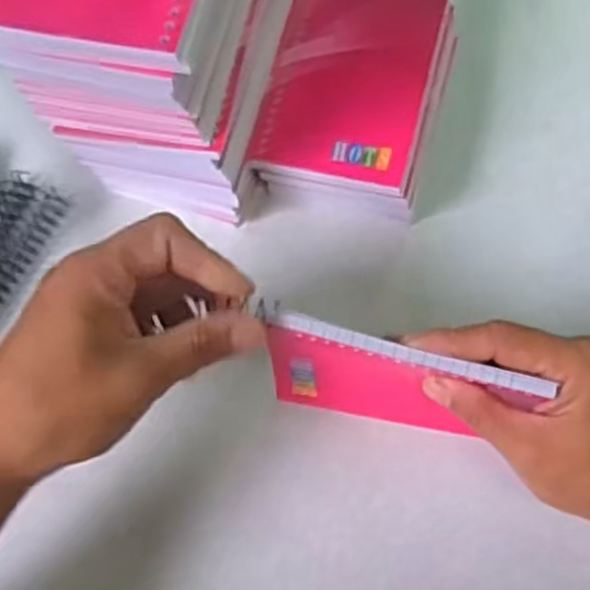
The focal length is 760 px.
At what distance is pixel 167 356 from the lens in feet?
0.998

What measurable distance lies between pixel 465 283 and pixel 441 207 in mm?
48

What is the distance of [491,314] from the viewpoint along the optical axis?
397mm

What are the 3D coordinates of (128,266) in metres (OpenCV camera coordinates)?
(-0.061, -0.009, 0.308)

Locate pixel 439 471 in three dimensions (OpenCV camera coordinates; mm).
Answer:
(73, 89, 367)

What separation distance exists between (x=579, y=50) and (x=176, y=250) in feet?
0.977

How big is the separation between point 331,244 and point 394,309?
5.3 cm

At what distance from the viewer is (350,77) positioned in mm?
424

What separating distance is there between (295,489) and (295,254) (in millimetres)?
129

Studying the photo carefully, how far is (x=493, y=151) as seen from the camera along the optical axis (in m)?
0.440

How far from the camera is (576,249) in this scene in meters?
0.407

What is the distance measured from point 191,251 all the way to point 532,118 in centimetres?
23.9

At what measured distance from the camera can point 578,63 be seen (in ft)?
1.506

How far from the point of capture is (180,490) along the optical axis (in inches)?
15.38

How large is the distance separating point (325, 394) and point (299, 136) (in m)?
0.137

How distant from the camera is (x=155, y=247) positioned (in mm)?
310

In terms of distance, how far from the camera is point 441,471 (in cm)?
36.7

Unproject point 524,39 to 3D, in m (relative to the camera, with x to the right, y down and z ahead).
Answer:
(0.143, -0.156, 0.474)
